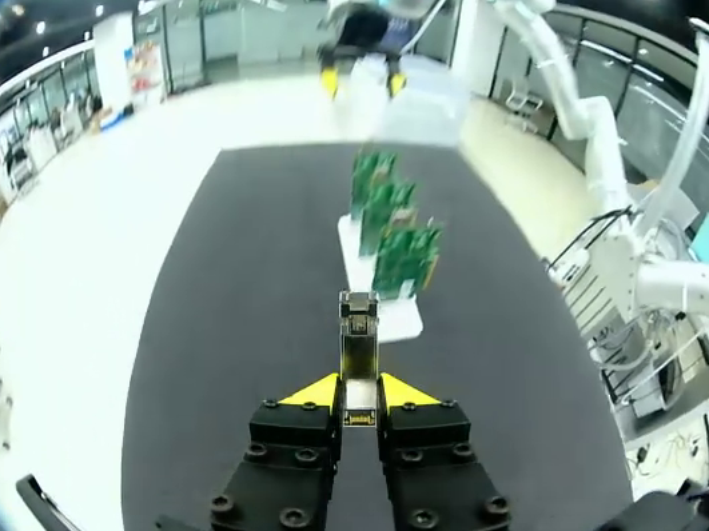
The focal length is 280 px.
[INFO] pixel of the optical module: <361, 348>
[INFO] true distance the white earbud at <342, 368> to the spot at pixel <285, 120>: White earbud not visible
